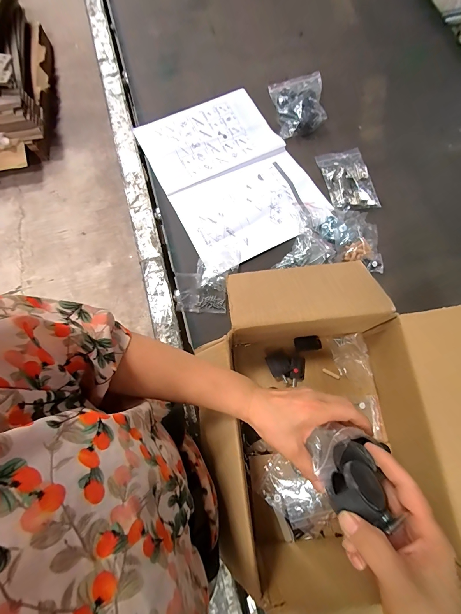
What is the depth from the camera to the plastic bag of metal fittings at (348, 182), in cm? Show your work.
Edges: (337, 152), (359, 209)
Real span across the line of sight ≈ 12.9 cm
Span in the image = sqrt((359 - 337)^2 + (209 - 152)^2) = 61 px
Focal length ≈ 280 px
Depth = focal length * real span / span in the image = 280 * 12.9 / 61 = 59.2 cm
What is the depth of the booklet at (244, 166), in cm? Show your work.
Edges: (195, 105), (273, 248)
Real span across the line of sight ≈ 35.0 cm
Span in the image = sqrt((273 - 195)^2 + (248 - 105)^2) = 163 px
Depth = focal length * real span / span in the image = 280 * 35.0 / 163 = 60.1 cm
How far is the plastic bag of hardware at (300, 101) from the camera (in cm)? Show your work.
Edges: (292, 78), (308, 135)
Real span across the line of sight ≈ 13.5 cm
Span in the image = sqrt((308 - 292)^2 + (135 - 78)^2) = 59 px
Depth = focal length * real span / span in the image = 280 * 13.5 / 59 = 64.1 cm
